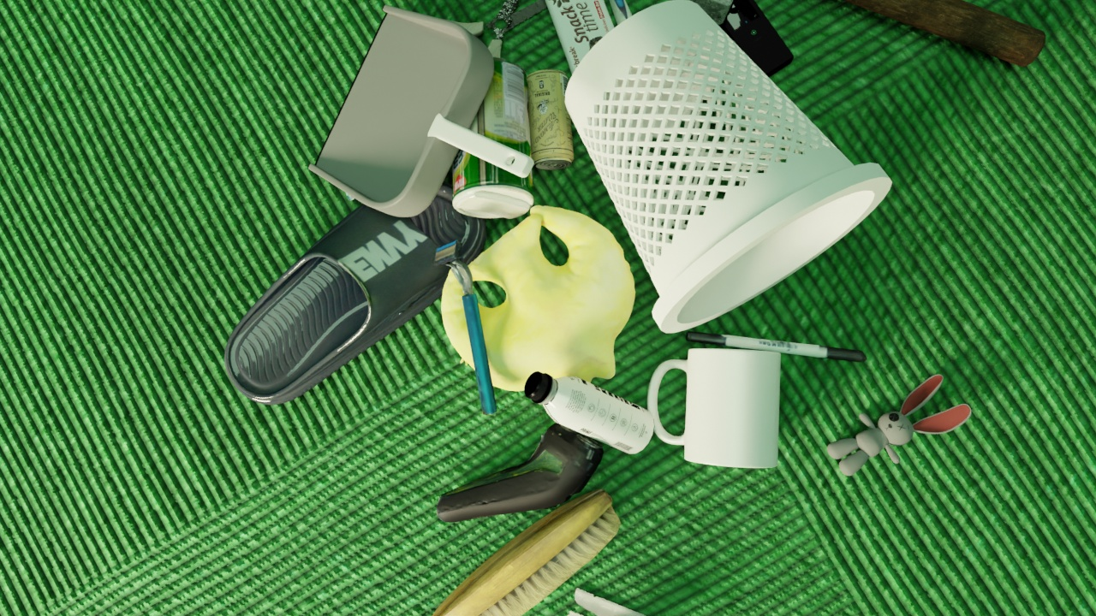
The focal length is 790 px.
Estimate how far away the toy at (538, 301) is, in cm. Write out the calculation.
Edges: (440, 298), (635, 298)
Actual size parallel to the image plane ≈ 16.4 cm
Size in pixels = 635 - 440 = 195 px
Depth = focal length · actual size / size in pixels = 790 · 16.4 / 195 = 66.4 cm
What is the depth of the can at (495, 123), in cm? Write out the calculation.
Edges: (495, 58), (494, 218)
Actual size parallel to the image plane ≈ 13.5 cm
Size in pixels = √((495 - 494)² + (218 - 58)²) = 160 px
Depth = focal length · actual size / size in pixels = 790 · 13.5 / 160 = 66.7 cm
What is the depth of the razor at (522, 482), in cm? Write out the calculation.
Edges: (447, 521), (583, 435)
Actual size parallel to the image plane ≈ 13.7 cm
Size in pixels = √((583 - 447)² + (521 - 435)²) = 161 px
Depth = focal length · actual size / size in pixels = 790 · 13.7 / 161 = 67.2 cm
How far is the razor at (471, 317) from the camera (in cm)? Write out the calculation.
Edges: (444, 244), (496, 410)
Actual size parallel to the image plane ≈ 14.2 cm
Size in pixels = √((496 - 444)² + (410 - 244)²) = 174 px
Depth = focal length · actual size / size in pixels = 790 · 14.2 / 174 = 64.5 cm
